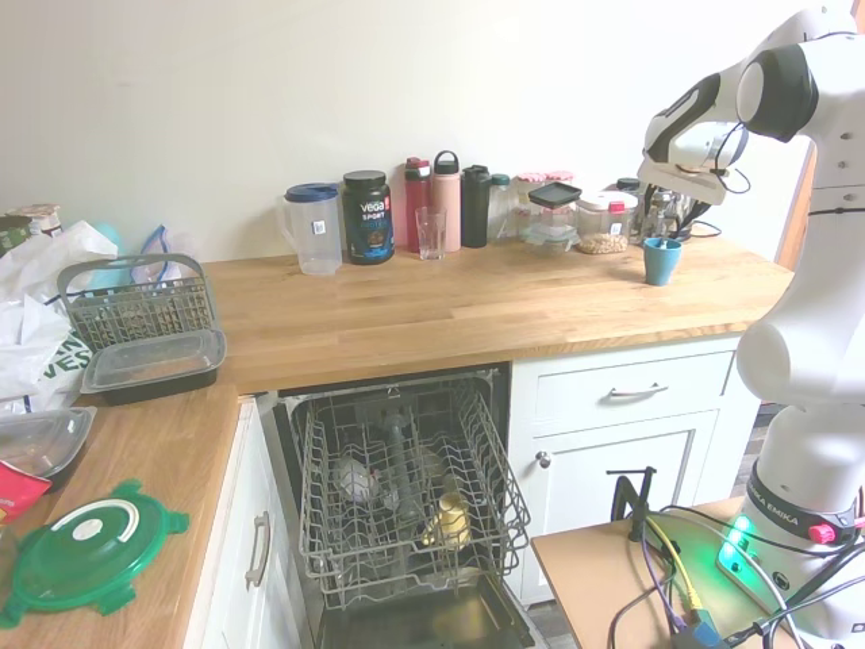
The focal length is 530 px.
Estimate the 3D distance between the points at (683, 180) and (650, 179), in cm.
6.9
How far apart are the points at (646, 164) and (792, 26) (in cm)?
51.8
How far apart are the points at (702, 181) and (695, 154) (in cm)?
18.2
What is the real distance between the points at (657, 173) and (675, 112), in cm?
28.0
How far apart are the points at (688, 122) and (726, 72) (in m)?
0.092
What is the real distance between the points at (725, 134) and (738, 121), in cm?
16.1
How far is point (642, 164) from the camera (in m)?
1.207
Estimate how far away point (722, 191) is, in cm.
114.8
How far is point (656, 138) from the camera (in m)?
1.002
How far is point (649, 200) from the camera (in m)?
1.268
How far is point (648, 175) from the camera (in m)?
1.218
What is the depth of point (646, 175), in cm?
122.0
